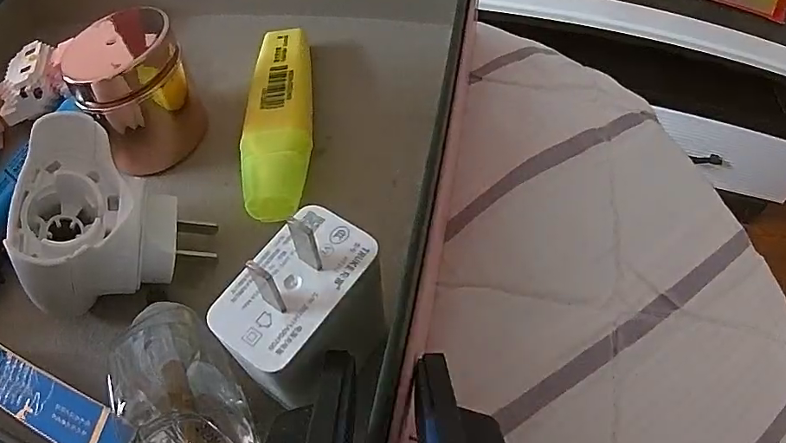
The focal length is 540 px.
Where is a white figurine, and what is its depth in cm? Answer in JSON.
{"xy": [28, 90], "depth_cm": 20.5}
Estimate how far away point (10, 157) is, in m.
0.210
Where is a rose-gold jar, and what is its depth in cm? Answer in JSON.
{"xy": [124, 71], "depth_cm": 15.7}
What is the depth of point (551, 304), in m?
0.160
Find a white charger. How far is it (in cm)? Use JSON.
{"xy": [306, 298], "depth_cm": 11.4}
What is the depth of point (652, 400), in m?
0.140
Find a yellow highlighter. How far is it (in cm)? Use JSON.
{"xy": [278, 126], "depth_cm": 18.4}
